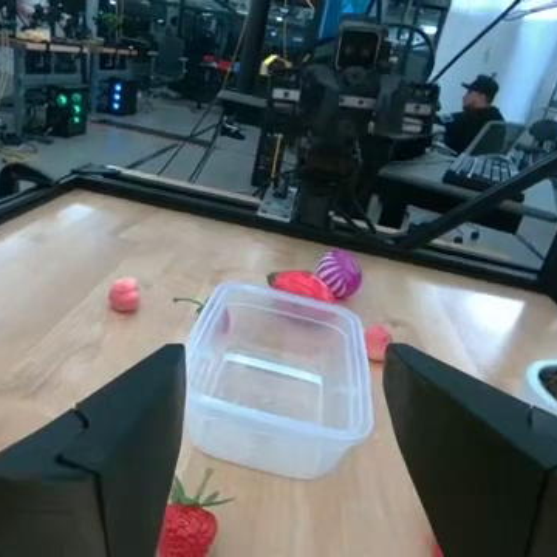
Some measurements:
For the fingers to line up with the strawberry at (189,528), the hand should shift 4 centimetres left.
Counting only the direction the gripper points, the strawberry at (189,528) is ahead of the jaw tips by 9 centimetres.
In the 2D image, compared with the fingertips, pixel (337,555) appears lower.
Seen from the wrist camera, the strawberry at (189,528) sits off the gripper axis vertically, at 14 centimetres down.
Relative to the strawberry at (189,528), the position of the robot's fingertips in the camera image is higher.
